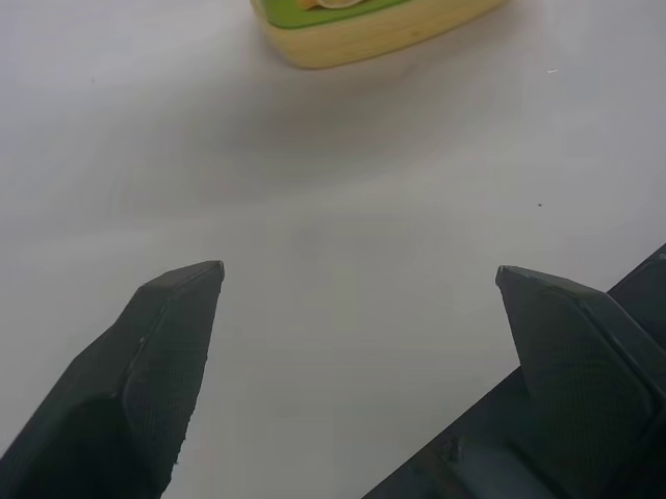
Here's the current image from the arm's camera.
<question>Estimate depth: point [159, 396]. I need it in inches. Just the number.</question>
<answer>2.6</answer>
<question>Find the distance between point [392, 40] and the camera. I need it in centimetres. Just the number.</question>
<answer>22.3</answer>
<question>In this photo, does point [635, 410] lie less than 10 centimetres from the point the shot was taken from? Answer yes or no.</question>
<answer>Yes</answer>
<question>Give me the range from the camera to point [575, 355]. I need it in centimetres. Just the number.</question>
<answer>6.9</answer>
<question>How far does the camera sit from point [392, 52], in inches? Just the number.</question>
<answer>9.2</answer>
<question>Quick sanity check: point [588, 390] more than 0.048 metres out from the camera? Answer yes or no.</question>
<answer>Yes</answer>
